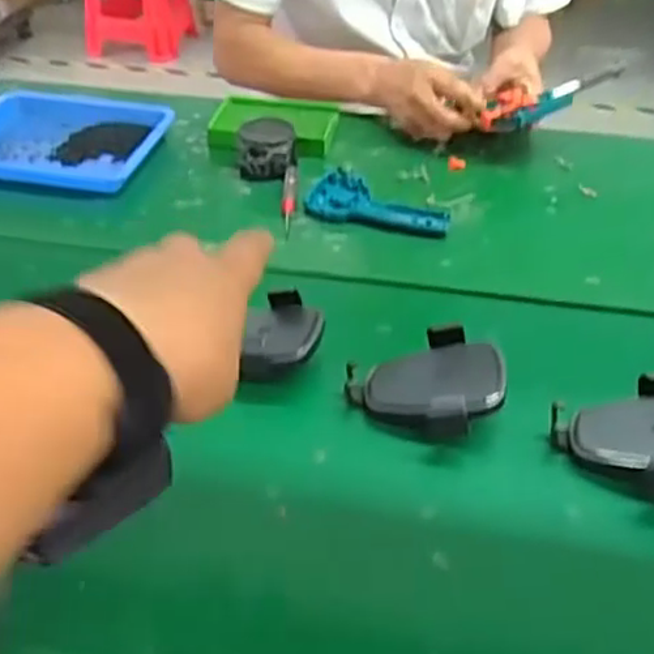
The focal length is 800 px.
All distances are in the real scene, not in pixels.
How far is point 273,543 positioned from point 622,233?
48.6 cm

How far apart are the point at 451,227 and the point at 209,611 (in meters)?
0.470

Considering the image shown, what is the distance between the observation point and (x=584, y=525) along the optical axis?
20.43 inches

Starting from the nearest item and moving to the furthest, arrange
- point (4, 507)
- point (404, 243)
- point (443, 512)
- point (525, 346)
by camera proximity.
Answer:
point (4, 507) < point (443, 512) < point (525, 346) < point (404, 243)

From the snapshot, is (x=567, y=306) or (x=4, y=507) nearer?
(x=4, y=507)

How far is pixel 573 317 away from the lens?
0.698m

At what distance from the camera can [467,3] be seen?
1101 mm

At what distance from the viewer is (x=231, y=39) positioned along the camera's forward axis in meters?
1.032

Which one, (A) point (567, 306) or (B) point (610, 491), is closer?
(B) point (610, 491)

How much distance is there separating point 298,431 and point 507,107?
49.2cm

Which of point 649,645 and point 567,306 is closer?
point 649,645

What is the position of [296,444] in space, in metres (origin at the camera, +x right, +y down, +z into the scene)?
(-0.021, 0.084, 0.569)

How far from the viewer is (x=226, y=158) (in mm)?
913

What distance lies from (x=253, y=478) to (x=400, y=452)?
0.111 m

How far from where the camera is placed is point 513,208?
834 millimetres

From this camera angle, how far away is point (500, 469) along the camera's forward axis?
0.565 metres

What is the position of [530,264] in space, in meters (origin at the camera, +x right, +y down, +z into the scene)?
(0.192, -0.059, 0.759)

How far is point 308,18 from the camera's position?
3.686 ft

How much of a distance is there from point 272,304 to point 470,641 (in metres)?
0.318

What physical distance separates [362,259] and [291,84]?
0.359 meters

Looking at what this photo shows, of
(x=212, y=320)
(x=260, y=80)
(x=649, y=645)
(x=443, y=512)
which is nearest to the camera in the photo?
(x=212, y=320)

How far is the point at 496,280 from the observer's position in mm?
739

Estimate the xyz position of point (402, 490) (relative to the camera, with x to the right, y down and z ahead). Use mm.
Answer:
(52, 113, 550)
